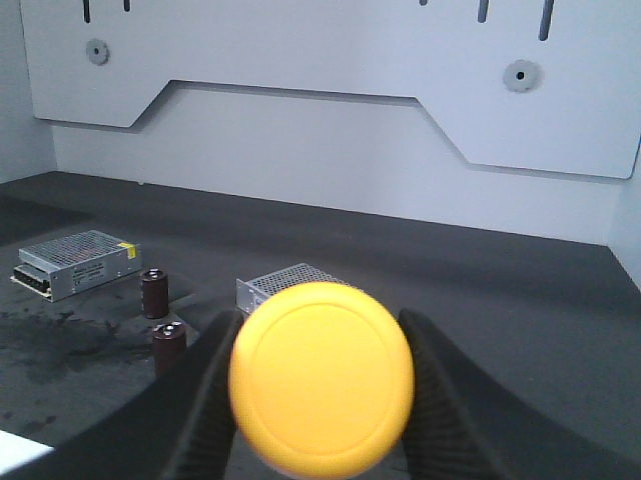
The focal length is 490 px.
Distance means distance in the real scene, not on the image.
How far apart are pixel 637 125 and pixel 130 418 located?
3.090 ft

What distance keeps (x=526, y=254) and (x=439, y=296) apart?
258 millimetres

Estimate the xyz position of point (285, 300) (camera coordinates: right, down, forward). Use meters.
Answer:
(-0.007, 0.016, 0.105)

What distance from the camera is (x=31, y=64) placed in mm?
1122

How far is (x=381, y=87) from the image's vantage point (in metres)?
0.914

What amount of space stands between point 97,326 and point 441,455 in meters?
0.549

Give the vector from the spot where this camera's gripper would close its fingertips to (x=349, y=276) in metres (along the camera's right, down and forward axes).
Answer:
(0.042, 0.046, 0.602)

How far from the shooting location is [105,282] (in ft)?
2.163

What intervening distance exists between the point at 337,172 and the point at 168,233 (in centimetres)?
36.1

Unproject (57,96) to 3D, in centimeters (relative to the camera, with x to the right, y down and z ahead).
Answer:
(-59.3, -29.0, 113.0)

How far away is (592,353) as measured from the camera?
56.0 centimetres

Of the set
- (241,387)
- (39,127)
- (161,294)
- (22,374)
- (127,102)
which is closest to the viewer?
(241,387)

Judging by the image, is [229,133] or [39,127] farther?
[39,127]

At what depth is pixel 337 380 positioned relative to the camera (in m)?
0.099

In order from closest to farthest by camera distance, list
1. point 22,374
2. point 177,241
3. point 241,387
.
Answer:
1. point 241,387
2. point 22,374
3. point 177,241

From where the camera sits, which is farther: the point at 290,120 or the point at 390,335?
the point at 290,120

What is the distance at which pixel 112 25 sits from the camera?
1.032m

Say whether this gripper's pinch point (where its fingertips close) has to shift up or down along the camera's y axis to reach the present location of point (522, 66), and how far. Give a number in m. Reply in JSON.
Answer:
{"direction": "up", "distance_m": 0.294}

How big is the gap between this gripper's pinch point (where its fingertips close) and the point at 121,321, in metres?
0.510

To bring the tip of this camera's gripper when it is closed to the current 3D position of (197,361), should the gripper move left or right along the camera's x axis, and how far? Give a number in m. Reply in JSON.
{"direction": "left", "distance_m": 0.022}

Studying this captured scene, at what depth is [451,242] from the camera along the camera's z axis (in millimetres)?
880

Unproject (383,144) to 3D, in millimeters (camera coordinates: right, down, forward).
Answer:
(124, -157, 973)

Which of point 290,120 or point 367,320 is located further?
point 290,120

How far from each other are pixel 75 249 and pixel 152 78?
511 mm

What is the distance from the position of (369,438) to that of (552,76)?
34.27 inches

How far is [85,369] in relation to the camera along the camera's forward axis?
0.482 meters

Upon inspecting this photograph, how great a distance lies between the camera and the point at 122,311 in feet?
1.942
